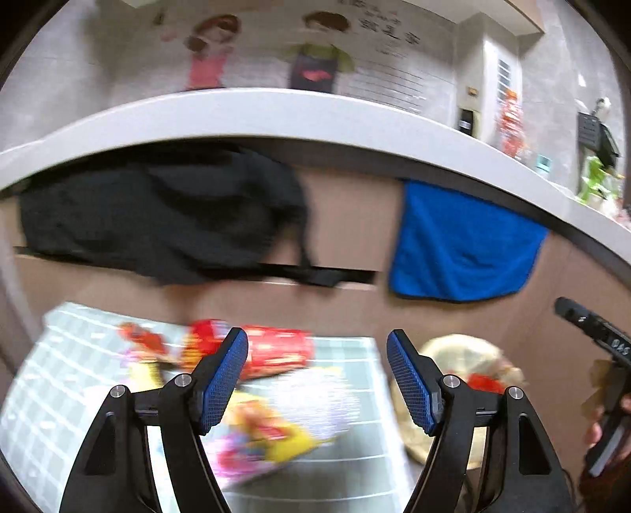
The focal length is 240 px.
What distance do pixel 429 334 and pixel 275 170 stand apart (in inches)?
14.85

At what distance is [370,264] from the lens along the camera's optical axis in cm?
32.7

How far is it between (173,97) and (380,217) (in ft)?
0.950

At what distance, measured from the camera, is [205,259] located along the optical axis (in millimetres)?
287

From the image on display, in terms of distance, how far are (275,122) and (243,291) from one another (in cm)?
22.4

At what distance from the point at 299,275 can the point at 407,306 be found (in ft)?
0.593

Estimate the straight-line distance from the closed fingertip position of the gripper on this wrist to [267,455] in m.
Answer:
0.156

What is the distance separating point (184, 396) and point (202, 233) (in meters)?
0.251

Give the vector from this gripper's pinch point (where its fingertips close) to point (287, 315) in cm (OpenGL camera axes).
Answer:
(-4.2, -3.8, -22.5)

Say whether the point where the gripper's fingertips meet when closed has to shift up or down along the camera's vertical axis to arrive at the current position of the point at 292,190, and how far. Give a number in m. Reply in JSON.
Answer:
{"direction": "up", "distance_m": 0.117}

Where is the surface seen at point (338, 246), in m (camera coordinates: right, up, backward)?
(0.029, 0.026, -0.311)

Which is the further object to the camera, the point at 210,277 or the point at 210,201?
the point at 210,277

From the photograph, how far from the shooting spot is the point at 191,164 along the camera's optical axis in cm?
23.7

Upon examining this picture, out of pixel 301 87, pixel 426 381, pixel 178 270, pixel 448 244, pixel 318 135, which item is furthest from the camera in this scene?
pixel 301 87

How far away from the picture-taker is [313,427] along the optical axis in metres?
0.239

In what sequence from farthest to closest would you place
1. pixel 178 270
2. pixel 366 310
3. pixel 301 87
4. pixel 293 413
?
pixel 301 87, pixel 366 310, pixel 178 270, pixel 293 413

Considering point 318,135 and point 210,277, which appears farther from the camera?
point 210,277

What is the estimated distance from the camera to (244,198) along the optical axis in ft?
0.839

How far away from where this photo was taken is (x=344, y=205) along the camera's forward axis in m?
0.286

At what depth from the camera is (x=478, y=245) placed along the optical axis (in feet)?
1.034

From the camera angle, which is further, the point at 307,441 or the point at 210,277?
the point at 210,277

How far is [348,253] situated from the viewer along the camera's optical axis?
0.316 m

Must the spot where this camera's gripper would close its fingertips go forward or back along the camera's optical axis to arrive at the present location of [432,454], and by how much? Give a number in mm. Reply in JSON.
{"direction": "back", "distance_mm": 86}

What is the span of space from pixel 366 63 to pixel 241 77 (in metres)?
0.433

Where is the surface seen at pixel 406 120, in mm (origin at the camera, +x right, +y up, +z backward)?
(99, 161, -218)

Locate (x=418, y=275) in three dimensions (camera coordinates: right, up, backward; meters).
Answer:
(0.147, -0.013, -0.328)

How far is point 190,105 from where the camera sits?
0.190 meters
